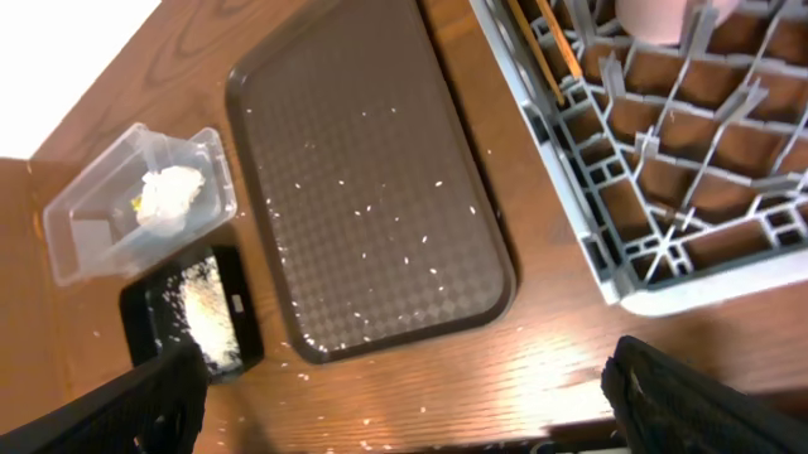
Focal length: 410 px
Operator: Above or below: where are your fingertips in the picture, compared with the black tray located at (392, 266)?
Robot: In the picture, the fingertips are below the black tray located at (392, 266).
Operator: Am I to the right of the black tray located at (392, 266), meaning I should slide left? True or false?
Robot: True
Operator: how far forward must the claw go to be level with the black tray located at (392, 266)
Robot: 31.2 cm more.
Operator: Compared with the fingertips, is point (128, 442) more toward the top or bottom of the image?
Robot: Point (128, 442) is closer to the bottom edge than the fingertips.
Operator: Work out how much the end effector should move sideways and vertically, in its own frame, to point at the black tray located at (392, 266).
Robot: You'd move 1.1 cm left and 15.3 cm down.
